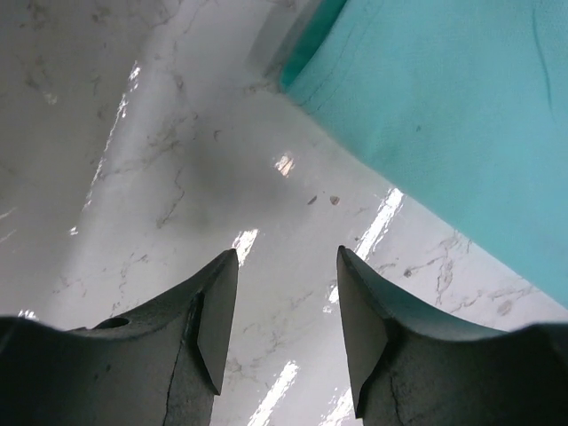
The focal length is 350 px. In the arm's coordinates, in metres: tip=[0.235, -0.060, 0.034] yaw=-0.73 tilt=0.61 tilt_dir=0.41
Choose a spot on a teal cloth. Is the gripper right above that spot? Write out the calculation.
Teal cloth: at (442, 92)
Where the gripper would land: (270, 235)
Gap right in the picture ≈ 0.086 m
Gap up in the picture ≈ 0.067 m
Picture right, in the arm's axes = (cos(yaw), sin(yaw)) = (cos(-0.73), sin(-0.73)) = (0.745, -0.667)
Picture up, in the arm's axes = (-sin(yaw), cos(yaw)) = (0.667, 0.745)
Move = gap right · picture right + gap up · picture up = 0.086 · (0.745, -0.667) + 0.067 · (0.667, 0.745) = (0.109, -0.007) m
Goal = tip + move = (0.235, -0.060) + (0.109, -0.007) = (0.344, -0.067) m
Length of the move = √(0.109² + (-0.007)²) = 0.109 m
Lined up (within 0.02 m)? 0.109 ≥ 0.02, so no
